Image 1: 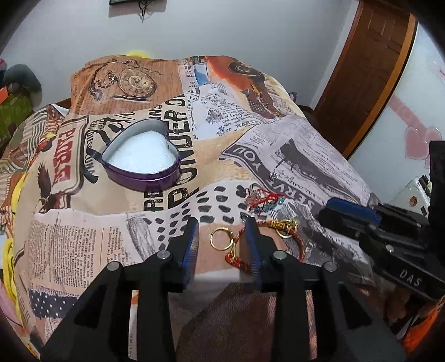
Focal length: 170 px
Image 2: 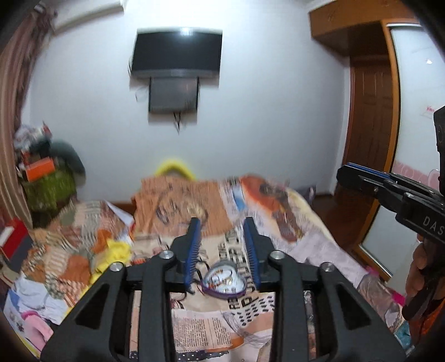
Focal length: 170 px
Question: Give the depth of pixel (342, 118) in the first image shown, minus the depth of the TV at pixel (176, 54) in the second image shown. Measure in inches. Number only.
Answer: 17.0

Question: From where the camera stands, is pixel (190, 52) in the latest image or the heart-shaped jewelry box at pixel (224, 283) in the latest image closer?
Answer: heart-shaped jewelry box at pixel (224, 283) in the latest image

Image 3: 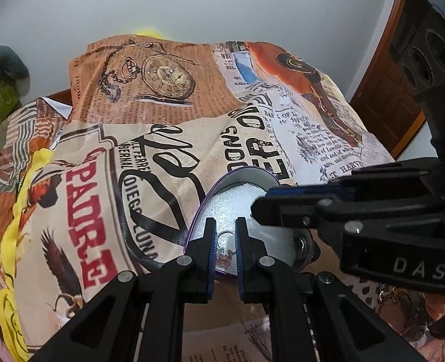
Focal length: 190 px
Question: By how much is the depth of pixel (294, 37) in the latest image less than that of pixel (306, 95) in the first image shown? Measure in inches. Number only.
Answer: 27.0

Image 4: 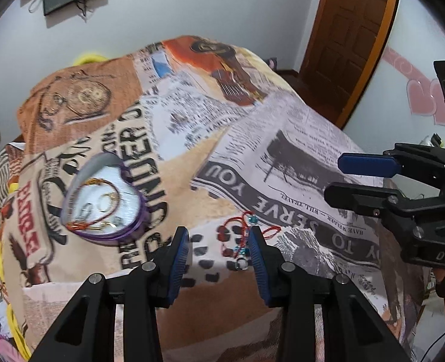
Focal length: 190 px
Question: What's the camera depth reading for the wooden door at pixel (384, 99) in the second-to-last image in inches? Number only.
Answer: 49.2

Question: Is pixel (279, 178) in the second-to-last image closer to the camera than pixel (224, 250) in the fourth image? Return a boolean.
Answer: false

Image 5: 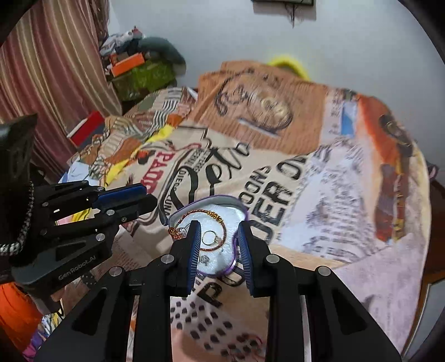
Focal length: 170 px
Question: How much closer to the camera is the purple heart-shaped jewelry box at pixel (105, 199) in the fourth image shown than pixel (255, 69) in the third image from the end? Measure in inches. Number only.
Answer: 14.0

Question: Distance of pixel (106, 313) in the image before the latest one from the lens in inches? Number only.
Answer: 1.9

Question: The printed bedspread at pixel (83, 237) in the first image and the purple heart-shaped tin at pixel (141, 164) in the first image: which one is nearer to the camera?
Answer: printed bedspread

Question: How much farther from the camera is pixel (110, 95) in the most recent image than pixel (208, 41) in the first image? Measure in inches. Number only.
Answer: 9.7

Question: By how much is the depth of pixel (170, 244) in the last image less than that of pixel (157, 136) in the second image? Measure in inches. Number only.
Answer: 43.8

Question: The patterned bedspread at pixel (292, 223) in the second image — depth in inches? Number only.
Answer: 26.0

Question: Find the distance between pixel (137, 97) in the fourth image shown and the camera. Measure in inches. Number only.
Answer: 16.1

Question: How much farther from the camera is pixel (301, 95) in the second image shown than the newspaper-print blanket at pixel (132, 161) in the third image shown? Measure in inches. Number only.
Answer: 52.1

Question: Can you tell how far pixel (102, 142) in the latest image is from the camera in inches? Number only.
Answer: 28.0

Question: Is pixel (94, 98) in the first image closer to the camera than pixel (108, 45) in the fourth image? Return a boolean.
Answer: true

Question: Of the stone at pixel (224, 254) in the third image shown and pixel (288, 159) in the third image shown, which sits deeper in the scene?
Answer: pixel (288, 159) in the third image shown

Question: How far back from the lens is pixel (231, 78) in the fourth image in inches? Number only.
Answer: 17.9

